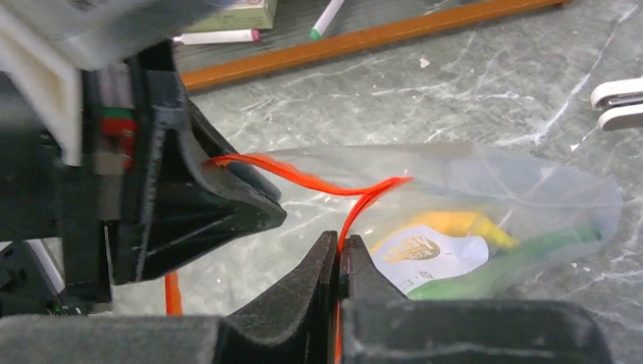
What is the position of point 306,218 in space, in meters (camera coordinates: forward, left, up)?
(0.423, 0.014, -0.036)

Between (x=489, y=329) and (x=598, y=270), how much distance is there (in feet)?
1.284

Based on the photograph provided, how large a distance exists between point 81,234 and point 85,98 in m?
0.050

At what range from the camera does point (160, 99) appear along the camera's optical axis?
13.0cm

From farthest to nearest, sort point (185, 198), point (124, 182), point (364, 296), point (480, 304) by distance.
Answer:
point (185, 198) → point (124, 182) → point (364, 296) → point (480, 304)

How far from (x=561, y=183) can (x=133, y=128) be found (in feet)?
1.235

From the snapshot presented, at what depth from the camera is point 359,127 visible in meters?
0.452

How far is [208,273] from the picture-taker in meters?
0.421

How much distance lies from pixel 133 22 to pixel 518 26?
18.31 inches

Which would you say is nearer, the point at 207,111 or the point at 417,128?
the point at 417,128

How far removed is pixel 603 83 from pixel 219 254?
0.425 metres

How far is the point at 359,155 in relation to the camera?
0.434 m

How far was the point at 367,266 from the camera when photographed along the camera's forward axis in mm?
108

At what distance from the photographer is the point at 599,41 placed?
1.422 ft

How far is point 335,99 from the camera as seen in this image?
0.473 meters

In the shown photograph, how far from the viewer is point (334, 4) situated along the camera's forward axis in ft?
1.620

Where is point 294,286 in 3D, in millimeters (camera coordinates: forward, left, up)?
(97, 6, -24)

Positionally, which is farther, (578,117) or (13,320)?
(578,117)

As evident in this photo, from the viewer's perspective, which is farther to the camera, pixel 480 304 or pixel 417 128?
pixel 417 128

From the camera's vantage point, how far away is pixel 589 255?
1.152 feet

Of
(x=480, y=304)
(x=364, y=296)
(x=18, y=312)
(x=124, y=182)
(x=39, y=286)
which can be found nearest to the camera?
(x=480, y=304)

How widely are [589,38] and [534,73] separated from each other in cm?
7.5

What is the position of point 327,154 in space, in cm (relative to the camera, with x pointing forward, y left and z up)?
(44.4, -0.7, 2.8)
